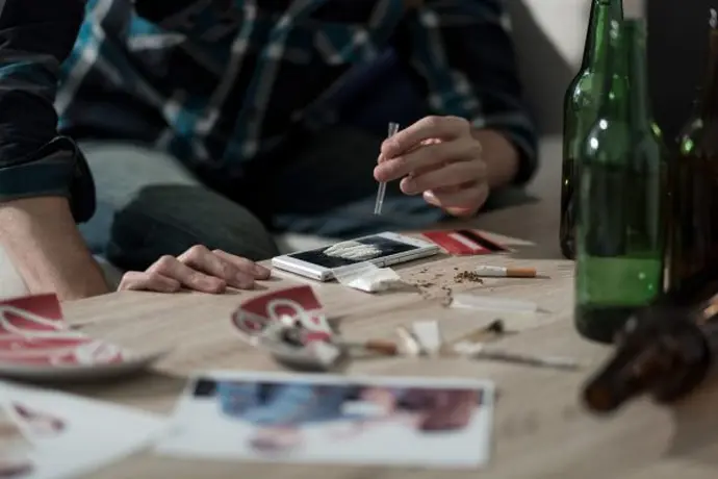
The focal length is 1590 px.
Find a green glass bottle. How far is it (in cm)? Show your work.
Pixel: (619, 197)
Edges: (610, 341), (632, 19)
Size in the image = √((632 - 610)² + (341 - 19)²) = 323 px
Actual size ≈ 20.3 cm
Depth = focal length × actual size / size in the image = 1590 × 20.3 / 323 = 99.9 cm
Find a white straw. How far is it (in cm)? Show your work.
Pixel: (383, 184)
Edges: (377, 213), (394, 123)
Size in the image = √((394 - 377)² + (213 - 123)²) = 92 px
Actual size ≈ 7.4 cm
Depth = focal length × actual size / size in the image = 1590 × 7.4 / 92 = 127.9 cm
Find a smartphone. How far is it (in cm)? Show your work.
Pixel: (355, 255)
Edges: (274, 266), (438, 247)
Size in the image = √((438 - 274)² + (266 - 247)²) = 165 px
Actual size ≈ 12.5 cm
Depth = focal length × actual size / size in the image = 1590 × 12.5 / 165 = 120.5 cm
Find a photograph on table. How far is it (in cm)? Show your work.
Pixel: (332, 419)
Edges: (173, 419), (491, 419)
Size in the image = 491 - 173 = 318 px
Actual size ≈ 17.9 cm
Depth = focal length × actual size / size in the image = 1590 × 17.9 / 318 = 89.5 cm
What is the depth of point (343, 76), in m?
1.588
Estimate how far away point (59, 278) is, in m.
1.241
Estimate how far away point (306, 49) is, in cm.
155.2
